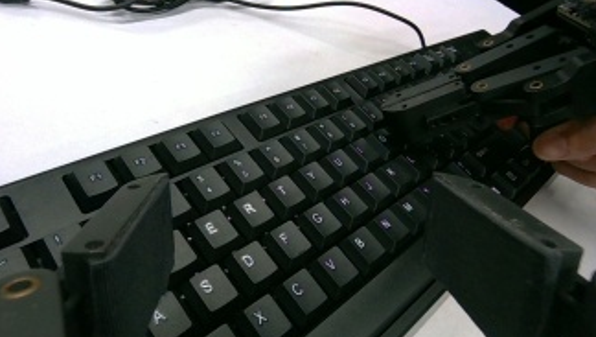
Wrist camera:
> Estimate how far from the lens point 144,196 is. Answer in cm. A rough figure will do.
8 cm
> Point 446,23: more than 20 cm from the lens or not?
yes
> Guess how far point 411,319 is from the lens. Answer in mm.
164 mm
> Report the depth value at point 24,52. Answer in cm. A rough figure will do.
21 cm
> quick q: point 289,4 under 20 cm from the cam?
no
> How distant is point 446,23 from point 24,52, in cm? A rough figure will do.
38 cm
